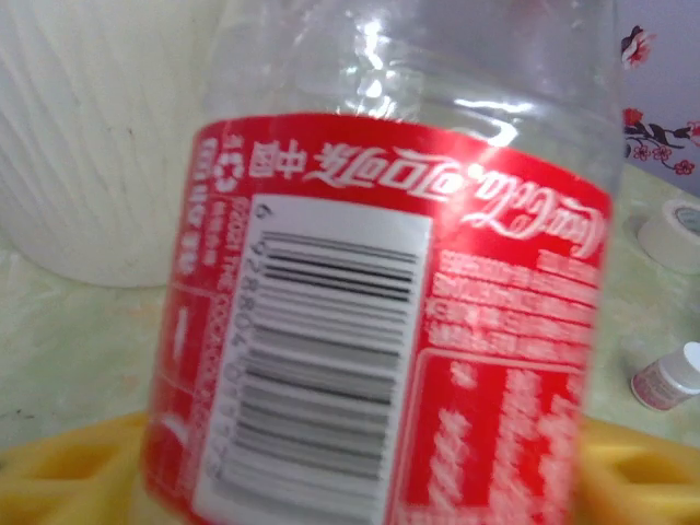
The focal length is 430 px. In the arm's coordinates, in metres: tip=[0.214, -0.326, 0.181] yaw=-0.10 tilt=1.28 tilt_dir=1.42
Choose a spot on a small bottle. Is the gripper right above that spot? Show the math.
Small bottle: at (669, 382)
Spot straight below the gripper: (355, 396)
Offset right in the image ≈ 0.229 m
Offset up in the image ≈ 0.094 m
Image right, in the arm's axes = (cos(yaw), sin(yaw)) = (cos(-0.10), sin(-0.10)) = (0.995, -0.100)
Image up, in the arm's axes = (-sin(yaw), cos(yaw)) = (0.100, 0.995)
Move = offset right * image right + offset up * image up = 0.229 * (0.995, -0.100) + 0.094 * (0.100, 0.995) = (0.237, 0.071) m
New position = tip + move = (0.214, -0.326) + (0.237, 0.071) = (0.451, -0.255) m
Distance to move = sqrt(0.237^2 + 0.071^2) = 0.247 m
Lined up (within 0.02 m)? 0.247 >= 0.02, so no
